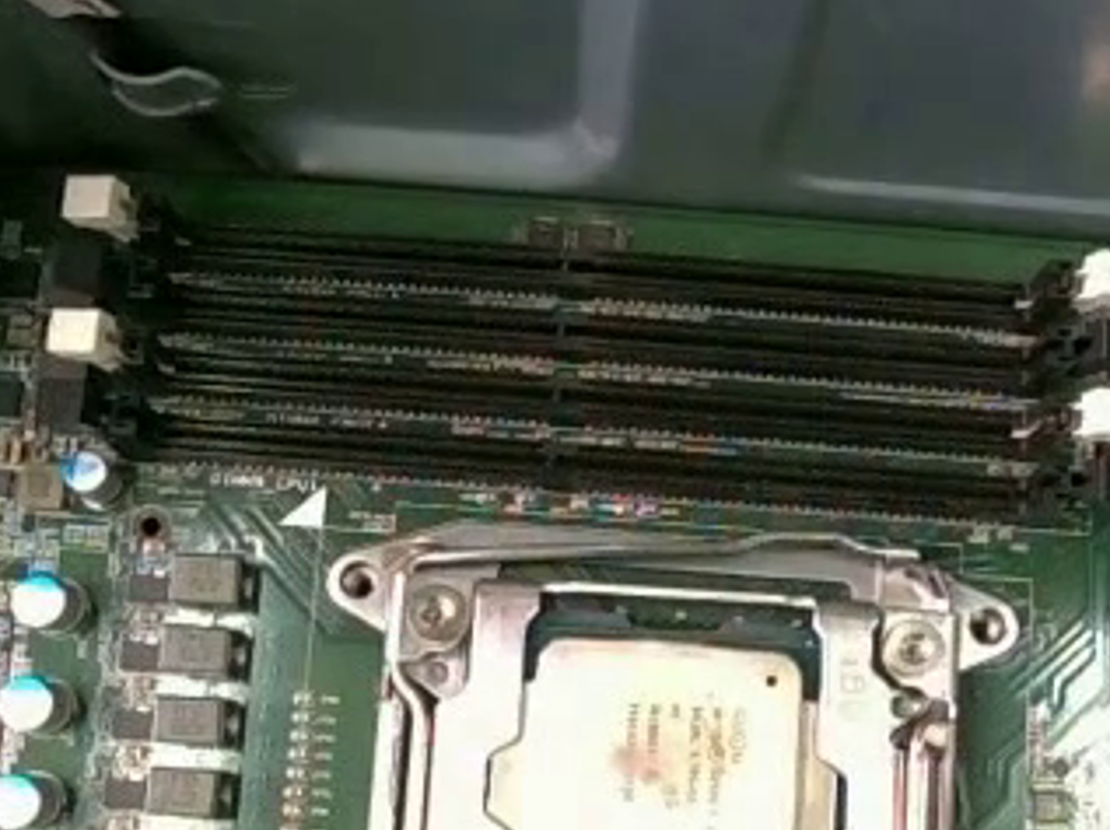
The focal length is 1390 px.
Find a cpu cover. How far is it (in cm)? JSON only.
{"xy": [446, 817], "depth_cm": 19.7}
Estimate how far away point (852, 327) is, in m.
0.212
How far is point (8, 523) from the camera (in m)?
0.208
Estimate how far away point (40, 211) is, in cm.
21.5
